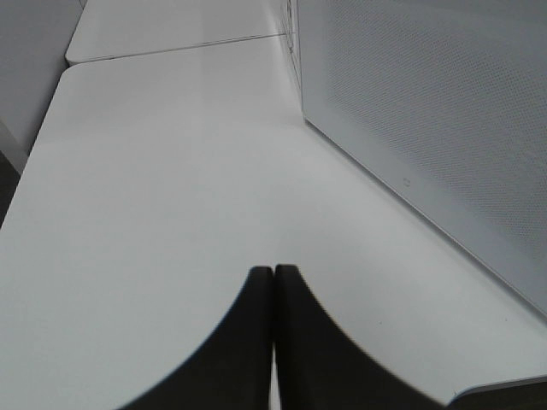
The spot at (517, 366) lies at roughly 336 mm from the camera.
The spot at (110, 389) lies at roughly 353 mm from the camera.
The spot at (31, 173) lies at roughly 534 mm from the camera.
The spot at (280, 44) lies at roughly 684 mm from the camera.
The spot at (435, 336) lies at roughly 358 mm from the camera.
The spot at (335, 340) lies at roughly 79 mm from the camera.
